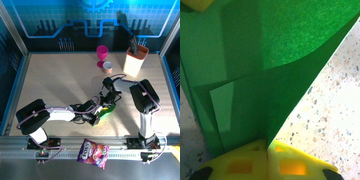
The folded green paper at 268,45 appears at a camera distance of 9.1 cm.
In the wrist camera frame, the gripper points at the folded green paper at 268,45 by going up.
